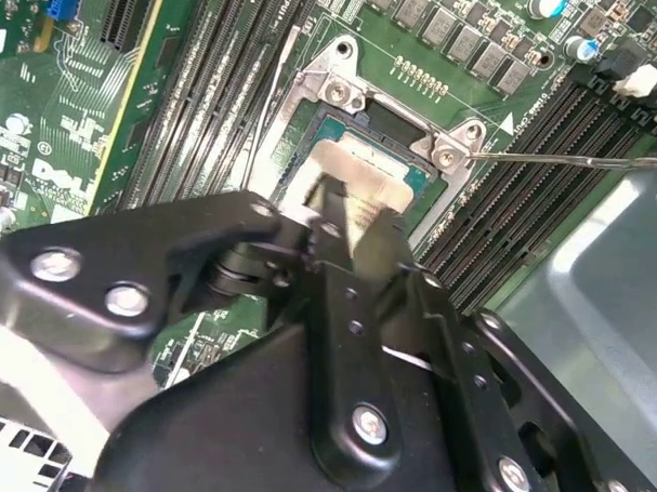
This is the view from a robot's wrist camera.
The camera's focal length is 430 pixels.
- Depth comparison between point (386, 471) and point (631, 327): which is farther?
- Point (631, 327)
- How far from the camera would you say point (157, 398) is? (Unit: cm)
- 6.2 cm
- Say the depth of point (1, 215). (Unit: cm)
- 17.7 cm
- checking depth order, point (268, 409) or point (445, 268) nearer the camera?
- Point (268, 409)
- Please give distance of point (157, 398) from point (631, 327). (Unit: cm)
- 15.2 cm
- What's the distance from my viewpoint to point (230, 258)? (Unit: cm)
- 10.3 cm
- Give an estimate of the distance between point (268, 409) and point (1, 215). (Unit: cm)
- 17.3 cm
